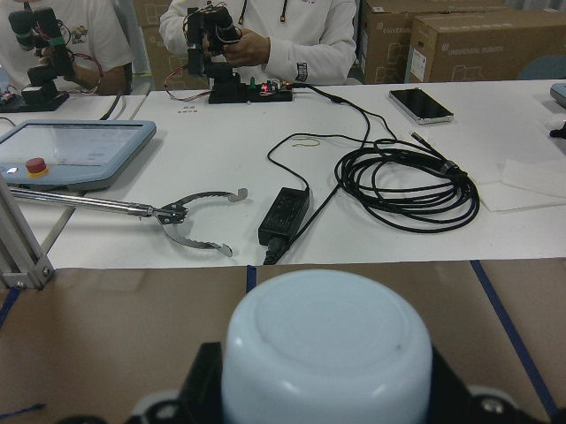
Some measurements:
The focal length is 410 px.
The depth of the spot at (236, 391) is 11.2 centimetres.
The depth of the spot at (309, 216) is 62.0 centimetres.
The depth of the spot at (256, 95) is 96.3 centimetres.
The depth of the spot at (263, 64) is 119.1 centimetres.
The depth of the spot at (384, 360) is 10.9 centimetres.
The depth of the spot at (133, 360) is 35.9 centimetres.
